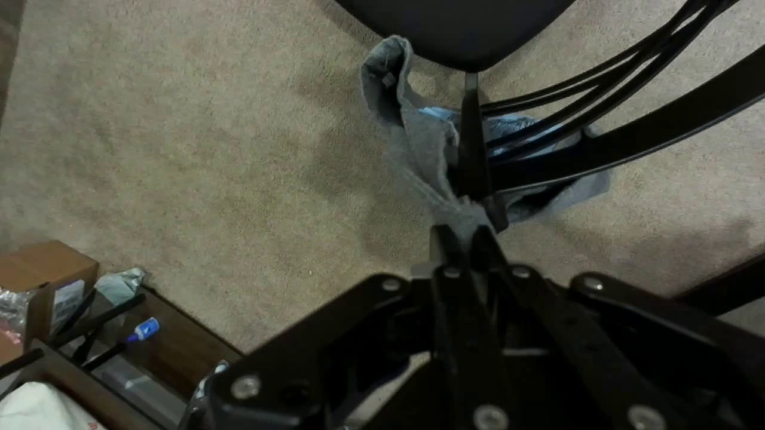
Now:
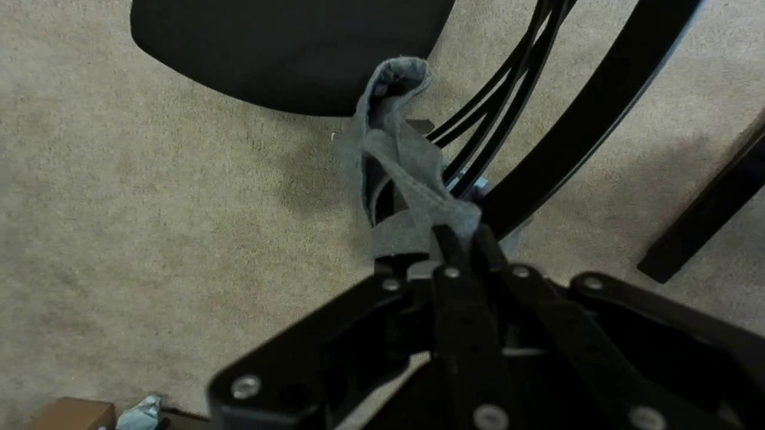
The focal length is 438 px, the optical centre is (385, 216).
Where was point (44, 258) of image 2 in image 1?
[87, 104]
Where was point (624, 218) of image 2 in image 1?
[641, 269]
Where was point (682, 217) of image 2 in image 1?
[698, 287]
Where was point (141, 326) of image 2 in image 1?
[152, 201]
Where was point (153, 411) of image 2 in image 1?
[134, 282]
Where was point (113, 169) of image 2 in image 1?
[183, 44]
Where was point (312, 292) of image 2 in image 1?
[323, 229]
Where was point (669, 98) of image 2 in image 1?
[732, 172]
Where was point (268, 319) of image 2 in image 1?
[272, 238]
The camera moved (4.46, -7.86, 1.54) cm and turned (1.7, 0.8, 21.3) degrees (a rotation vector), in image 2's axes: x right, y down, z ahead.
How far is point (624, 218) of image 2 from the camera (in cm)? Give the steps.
Same point in image 1: (641, 269)
Lens distortion: small
With the camera's turn undone = (641, 269) rotated by (-1.7, -0.8, -21.3) degrees = (637, 186)
Disparity in y = 186 − 218 = -32 px
Pixels from centre = 186 − 216 = -30 px
Depth = (focal length × move down − pixels from centre × move ahead) / disparity = (438 × (-7.86) − (-30) × 1.54) / (-32) = (-3442.68 − (-46.2)) / (-32) = -3396.48 / (-32) = 106.1 cm
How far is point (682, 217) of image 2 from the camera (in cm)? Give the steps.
Same point in image 1: (698, 287)
Lens distortion: small
With the camera's turn undone = (698, 287) rotated by (-1.7, -0.8, -21.3) degrees = (696, 183)
Disparity in y = 183 − 217 = -34 px
Pixels from centre = 183 − 216 = -33 px
Depth = (focal length × move down − pixels from centre × move ahead) / disparity = (438 × (-7.86) − (-33) × 1.54) / (-34) = (-3442.68 − (-50.82)) / (-34) = -3391.86 / (-34) = 99.8 cm
